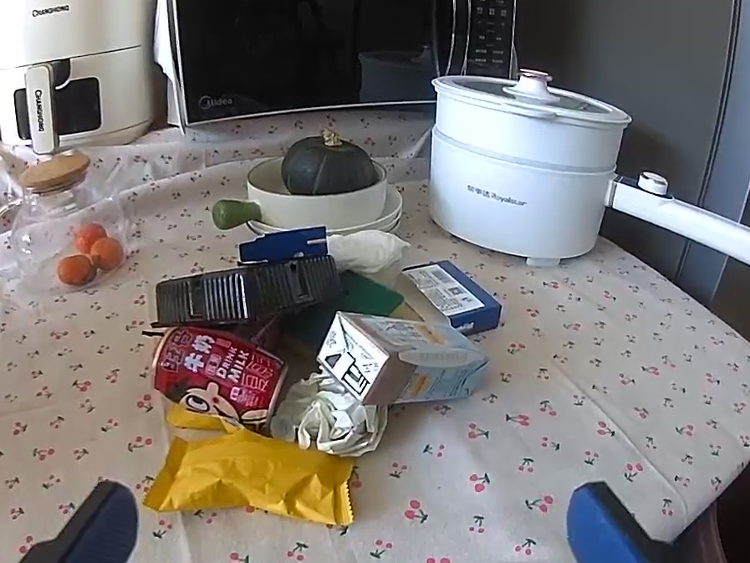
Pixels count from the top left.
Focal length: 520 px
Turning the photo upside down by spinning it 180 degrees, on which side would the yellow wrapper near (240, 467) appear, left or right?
Right.

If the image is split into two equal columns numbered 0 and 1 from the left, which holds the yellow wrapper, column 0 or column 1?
Column 0.

